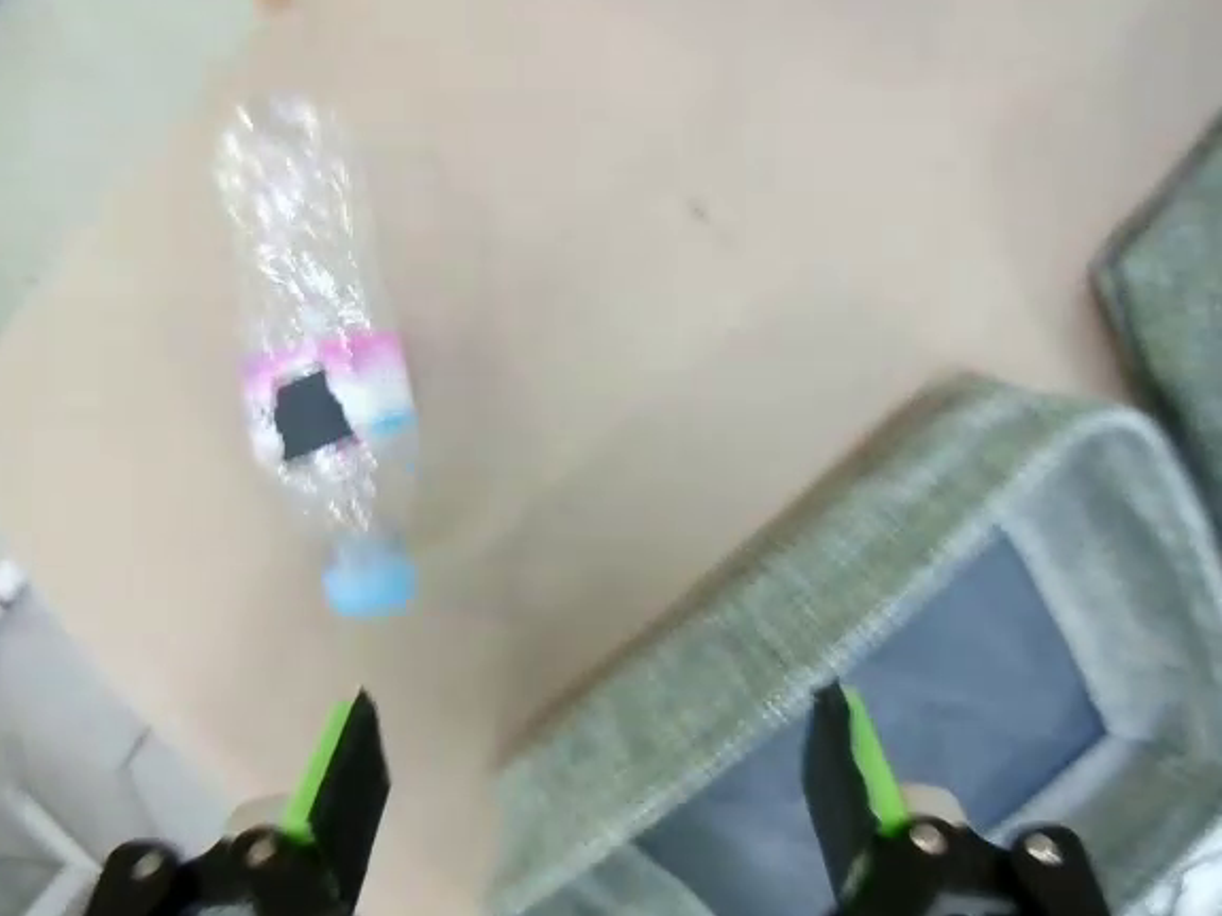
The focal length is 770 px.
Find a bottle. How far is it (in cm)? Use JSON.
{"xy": [326, 381], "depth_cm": 22.5}
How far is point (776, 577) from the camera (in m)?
0.259
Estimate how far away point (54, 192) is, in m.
1.091
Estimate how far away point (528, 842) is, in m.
0.242
